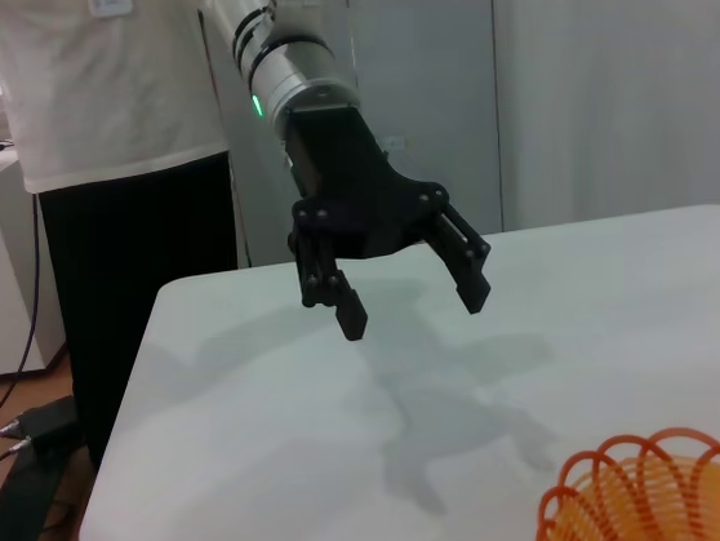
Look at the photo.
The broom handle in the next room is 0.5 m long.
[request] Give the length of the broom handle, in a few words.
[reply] 0.5 m long
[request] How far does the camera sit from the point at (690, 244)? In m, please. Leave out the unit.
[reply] 0.746
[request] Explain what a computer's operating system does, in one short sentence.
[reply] It manages the computer's hardware and lets programs run.
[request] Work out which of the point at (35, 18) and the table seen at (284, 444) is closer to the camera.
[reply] table seen at (284, 444)
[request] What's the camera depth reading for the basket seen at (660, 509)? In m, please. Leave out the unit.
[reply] 0.360
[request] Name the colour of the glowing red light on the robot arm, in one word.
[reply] Green
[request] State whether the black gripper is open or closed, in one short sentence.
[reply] The gripper is open.
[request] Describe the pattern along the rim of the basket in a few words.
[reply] Overlapping looped arches
